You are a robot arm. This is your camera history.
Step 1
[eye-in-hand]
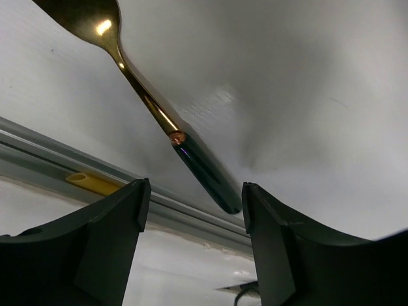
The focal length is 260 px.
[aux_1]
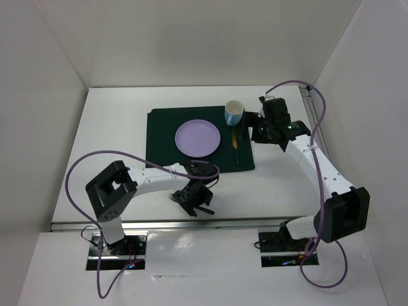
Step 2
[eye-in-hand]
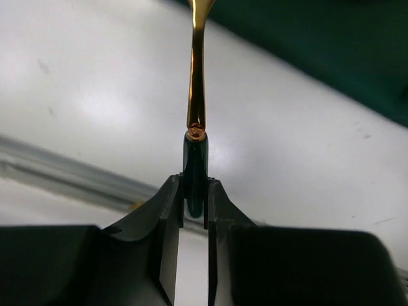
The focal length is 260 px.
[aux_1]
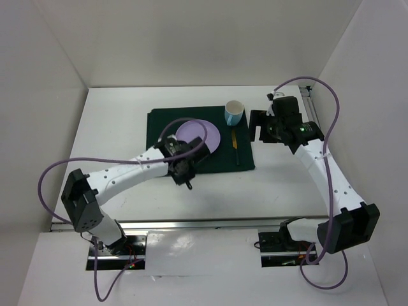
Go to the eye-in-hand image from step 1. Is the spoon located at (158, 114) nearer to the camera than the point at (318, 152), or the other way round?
The spoon located at (158, 114)

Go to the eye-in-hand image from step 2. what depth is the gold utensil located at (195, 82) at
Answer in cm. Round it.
11 cm

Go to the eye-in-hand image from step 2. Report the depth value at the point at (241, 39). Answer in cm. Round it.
23 cm

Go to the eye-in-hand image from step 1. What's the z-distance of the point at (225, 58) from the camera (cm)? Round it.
10 cm

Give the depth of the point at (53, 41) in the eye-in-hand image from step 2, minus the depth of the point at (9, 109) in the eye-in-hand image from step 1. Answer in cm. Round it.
10 cm

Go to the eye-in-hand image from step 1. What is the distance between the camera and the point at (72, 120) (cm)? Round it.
12 cm

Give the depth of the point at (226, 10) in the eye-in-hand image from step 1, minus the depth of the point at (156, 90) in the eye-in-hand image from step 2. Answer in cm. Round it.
-16 cm

